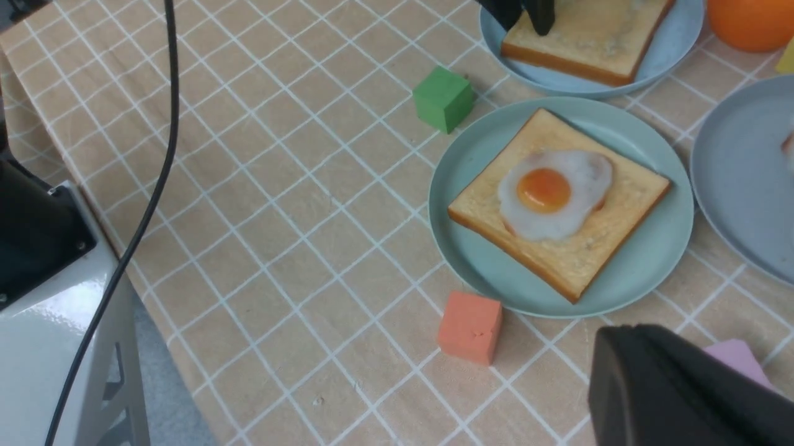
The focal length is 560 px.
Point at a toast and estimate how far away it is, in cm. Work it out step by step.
Location: (566, 262)
Endpoints: (497, 155), (622, 243)
Size in the image = √((622 − 497)² + (243 − 155)²) = 153 px
Actual size ≈ 11.4 cm
Distance = focal length × actual size ÷ size in the image = 560 × 11.4 ÷ 153 = 41.7 cm
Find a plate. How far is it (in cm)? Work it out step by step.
Location: (643, 262)
Endpoints: (428, 207), (693, 207)
Size in the image = 693 − 428 = 265 px
Actual size ≈ 18.6 cm
Distance = focal length × actual size ÷ size in the image = 560 × 18.6 ÷ 265 = 39.3 cm
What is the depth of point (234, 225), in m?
0.473
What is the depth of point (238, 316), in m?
0.433
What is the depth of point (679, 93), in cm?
46.3
